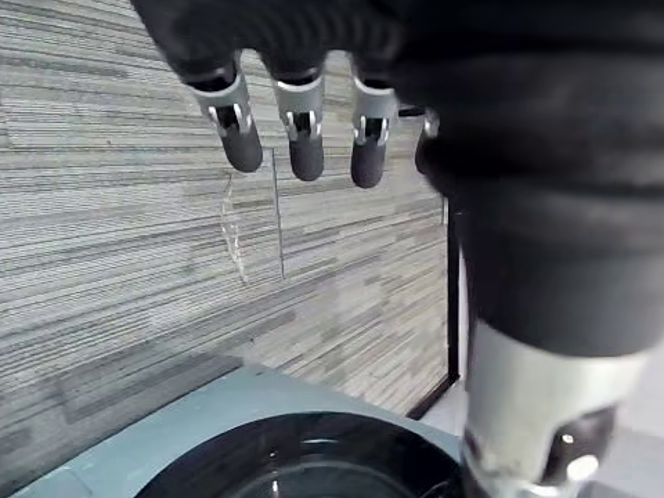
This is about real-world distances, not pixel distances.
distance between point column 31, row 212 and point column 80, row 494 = 15.1 inches
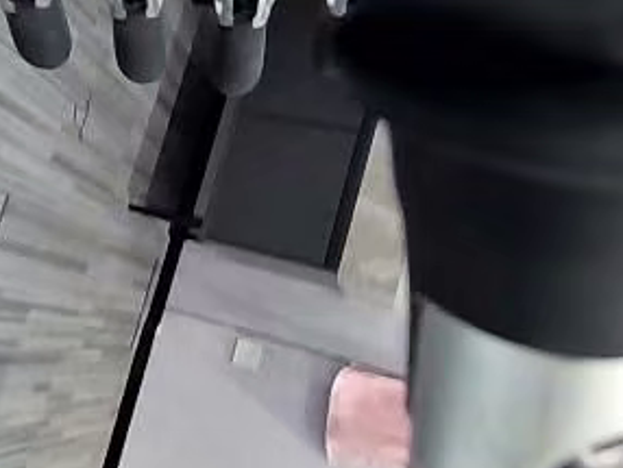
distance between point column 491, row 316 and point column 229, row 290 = 77.5 inches
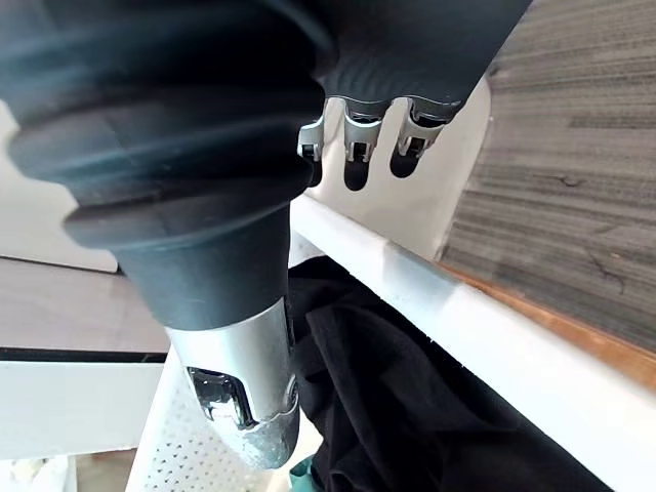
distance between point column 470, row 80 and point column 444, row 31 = 1.1 inches
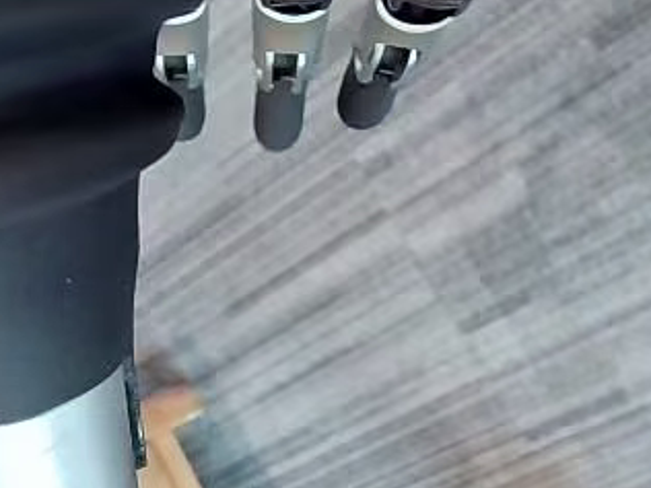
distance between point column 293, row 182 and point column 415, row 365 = 8.6 inches
